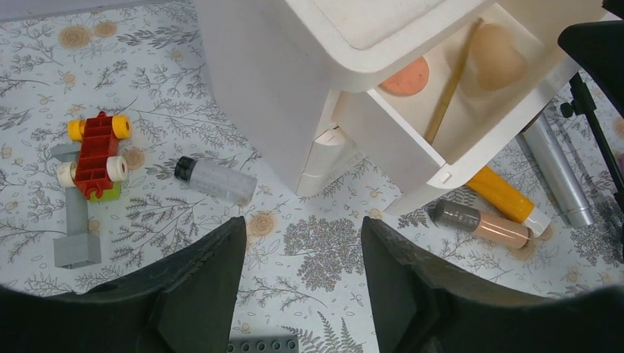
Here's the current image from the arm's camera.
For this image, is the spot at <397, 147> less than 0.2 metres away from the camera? no
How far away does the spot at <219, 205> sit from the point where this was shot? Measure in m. approximately 0.413 metres
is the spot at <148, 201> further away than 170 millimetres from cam yes
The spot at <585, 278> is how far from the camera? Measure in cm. approximately 44.7 centimetres
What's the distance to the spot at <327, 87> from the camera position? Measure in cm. approximately 22.2 centimetres
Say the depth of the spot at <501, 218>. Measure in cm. approximately 42.9 centimetres
